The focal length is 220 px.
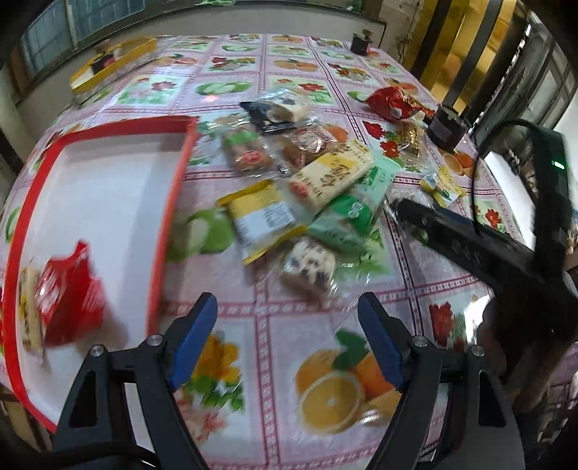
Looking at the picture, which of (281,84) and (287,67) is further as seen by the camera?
(287,67)

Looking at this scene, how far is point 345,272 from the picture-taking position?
0.526ft

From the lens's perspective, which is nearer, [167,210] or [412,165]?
[167,210]

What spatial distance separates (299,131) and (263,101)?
67 millimetres

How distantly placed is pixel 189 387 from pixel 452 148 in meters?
0.421

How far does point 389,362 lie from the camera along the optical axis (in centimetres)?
7.0

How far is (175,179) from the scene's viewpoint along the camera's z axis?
0.130 metres

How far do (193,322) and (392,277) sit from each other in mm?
146

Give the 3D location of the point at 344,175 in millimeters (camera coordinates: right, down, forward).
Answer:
(45, -49, 163)

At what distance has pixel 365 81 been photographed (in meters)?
0.329

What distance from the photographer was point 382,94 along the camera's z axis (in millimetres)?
240

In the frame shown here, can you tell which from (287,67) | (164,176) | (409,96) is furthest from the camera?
(287,67)

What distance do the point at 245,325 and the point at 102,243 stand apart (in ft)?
0.426

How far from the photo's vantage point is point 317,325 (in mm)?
140

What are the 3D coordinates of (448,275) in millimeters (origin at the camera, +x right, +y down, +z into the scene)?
(151, 34, 166)

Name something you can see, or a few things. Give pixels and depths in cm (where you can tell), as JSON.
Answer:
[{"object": "red-rimmed white tray", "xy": [169, 213], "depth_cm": 12.2}, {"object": "red snack bag", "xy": [66, 300]}, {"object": "clear-wrapped speckled cake", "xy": [309, 266]}, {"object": "yellow box", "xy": [111, 67]}, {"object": "pale bar", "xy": [26, 307]}]

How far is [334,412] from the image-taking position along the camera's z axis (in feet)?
0.361

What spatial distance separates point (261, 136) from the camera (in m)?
0.198
